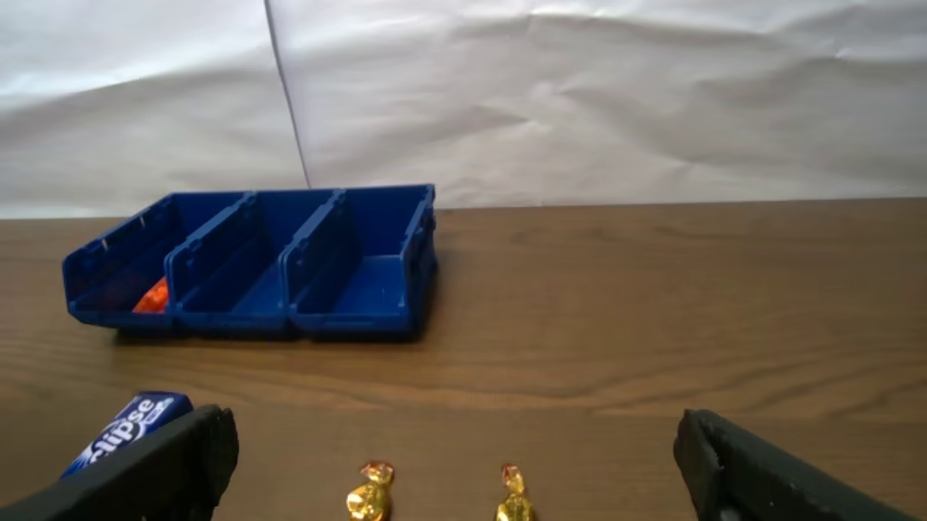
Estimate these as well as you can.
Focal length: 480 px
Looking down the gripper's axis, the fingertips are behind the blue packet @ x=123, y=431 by 14 centimetres.
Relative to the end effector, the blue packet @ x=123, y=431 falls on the left.
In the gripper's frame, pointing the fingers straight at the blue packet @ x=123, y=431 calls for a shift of 22 centimetres to the left and 16 centimetres down.
